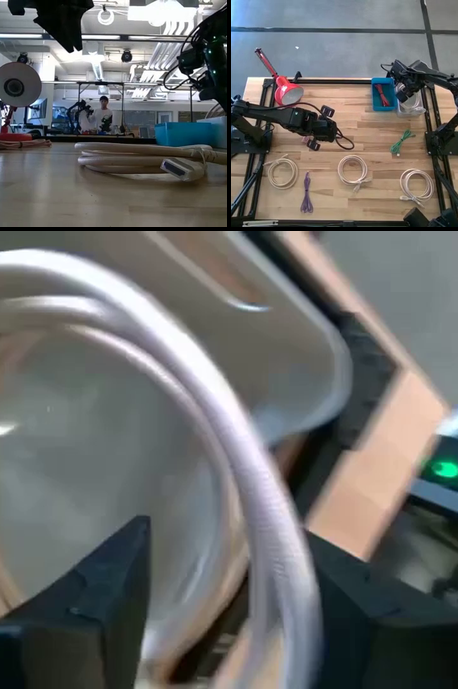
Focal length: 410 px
Query: Please report the left/right offset of the coil seen at [275, 537] from the gripper. Measure in metres.
Result: 0.008 m to the right
